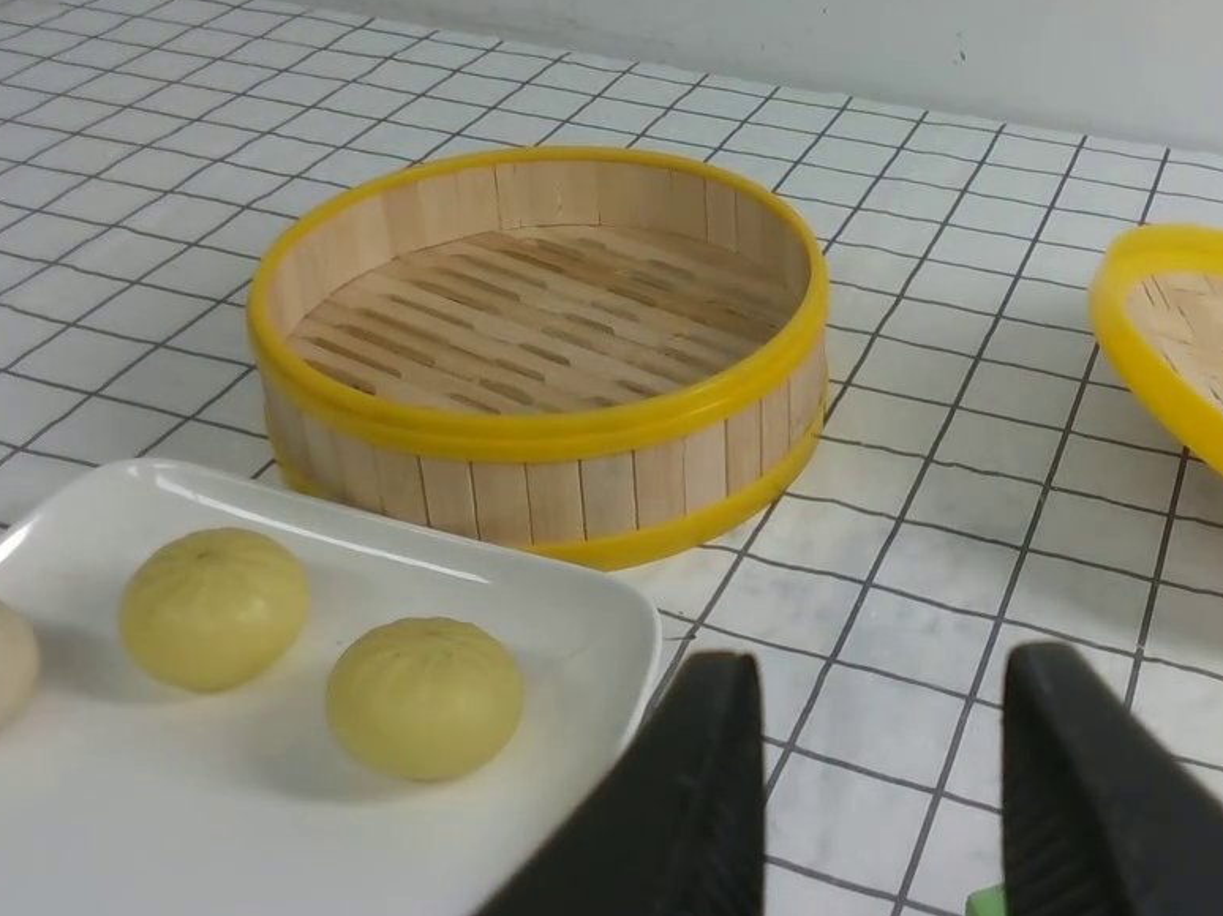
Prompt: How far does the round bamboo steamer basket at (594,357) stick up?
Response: around 2.6 inches

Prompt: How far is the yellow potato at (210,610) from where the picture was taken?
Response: around 17.2 inches

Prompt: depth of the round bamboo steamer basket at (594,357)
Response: around 22.9 inches

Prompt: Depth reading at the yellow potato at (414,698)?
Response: around 15.9 inches

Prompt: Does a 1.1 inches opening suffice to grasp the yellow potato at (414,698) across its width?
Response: no

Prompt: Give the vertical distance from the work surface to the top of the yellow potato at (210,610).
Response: around 1.8 inches

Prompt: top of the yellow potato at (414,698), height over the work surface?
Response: around 1.8 inches

